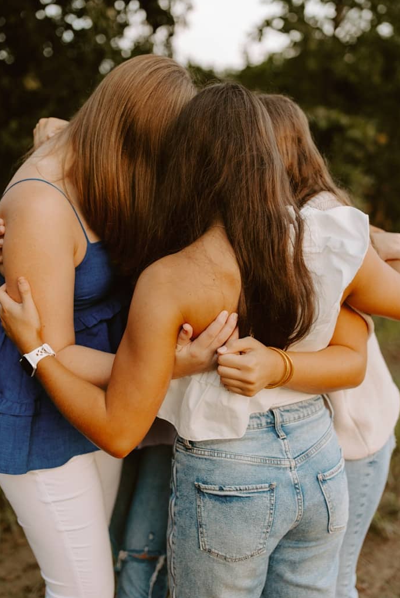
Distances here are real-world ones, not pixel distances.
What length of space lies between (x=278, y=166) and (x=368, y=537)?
272 cm

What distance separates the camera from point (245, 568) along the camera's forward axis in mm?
1594

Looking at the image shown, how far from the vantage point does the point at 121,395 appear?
5.07 feet

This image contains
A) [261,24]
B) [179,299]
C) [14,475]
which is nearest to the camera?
[179,299]

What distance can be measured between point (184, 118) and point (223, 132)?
0.15 meters

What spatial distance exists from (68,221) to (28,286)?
0.72 ft

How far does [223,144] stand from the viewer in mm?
1577

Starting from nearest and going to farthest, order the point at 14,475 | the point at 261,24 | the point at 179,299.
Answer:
1. the point at 179,299
2. the point at 14,475
3. the point at 261,24

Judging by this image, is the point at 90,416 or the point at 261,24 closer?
the point at 90,416

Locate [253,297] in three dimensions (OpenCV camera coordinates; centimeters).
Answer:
(14, 0, 162)

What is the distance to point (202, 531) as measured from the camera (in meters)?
1.59

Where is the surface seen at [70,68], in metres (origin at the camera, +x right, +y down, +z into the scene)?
(-0.89, -1.59, 4.32)

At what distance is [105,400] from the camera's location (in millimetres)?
1584

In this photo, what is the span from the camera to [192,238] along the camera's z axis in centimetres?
161

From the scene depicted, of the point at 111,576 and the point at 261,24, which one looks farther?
the point at 261,24

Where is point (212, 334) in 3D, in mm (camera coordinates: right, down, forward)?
(31, 88, 1555)

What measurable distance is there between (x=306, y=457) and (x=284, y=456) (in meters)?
0.07

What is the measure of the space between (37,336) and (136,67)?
84 cm

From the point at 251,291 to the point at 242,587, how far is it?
760 millimetres

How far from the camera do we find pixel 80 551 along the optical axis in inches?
73.4

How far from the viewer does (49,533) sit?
185 cm

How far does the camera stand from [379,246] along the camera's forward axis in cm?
213
